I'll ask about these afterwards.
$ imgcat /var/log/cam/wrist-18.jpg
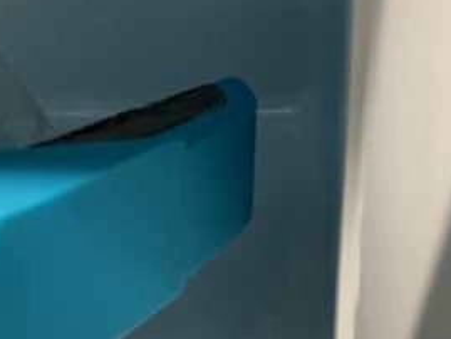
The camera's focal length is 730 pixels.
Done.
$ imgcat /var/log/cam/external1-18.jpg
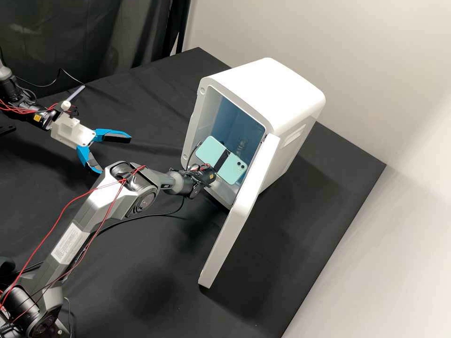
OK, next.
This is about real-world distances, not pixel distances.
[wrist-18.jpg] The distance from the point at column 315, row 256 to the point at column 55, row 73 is 10.9 centimetres.
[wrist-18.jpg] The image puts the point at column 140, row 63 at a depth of 25.0 centimetres.
